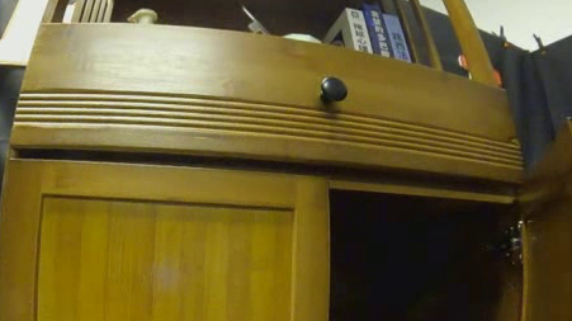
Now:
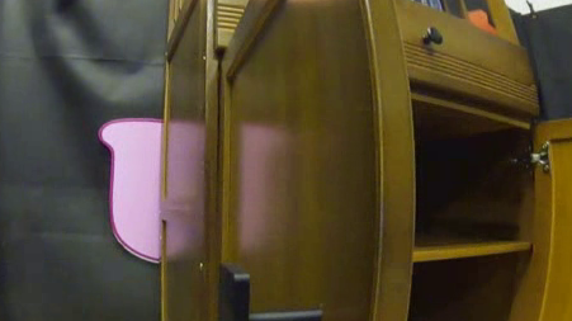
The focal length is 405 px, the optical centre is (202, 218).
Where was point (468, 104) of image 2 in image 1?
[400, 182]
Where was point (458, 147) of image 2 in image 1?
[428, 229]
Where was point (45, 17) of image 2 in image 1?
out of view
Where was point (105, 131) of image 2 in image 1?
hidden
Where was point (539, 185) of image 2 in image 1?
[522, 281]
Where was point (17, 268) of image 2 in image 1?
out of view
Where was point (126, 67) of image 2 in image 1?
hidden
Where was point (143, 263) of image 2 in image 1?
out of view
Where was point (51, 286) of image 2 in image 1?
out of view
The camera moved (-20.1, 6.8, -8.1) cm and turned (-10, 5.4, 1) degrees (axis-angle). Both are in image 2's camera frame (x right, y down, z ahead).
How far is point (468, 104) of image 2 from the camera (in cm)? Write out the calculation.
Same point in image 1: (400, 182)
Lens distortion: too large to triangulate
Estimated depth ≈ 43.5 cm
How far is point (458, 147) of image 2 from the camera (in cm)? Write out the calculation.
Same point in image 1: (428, 229)
Lens distortion: too large to triangulate
Estimated depth ≈ 65.8 cm
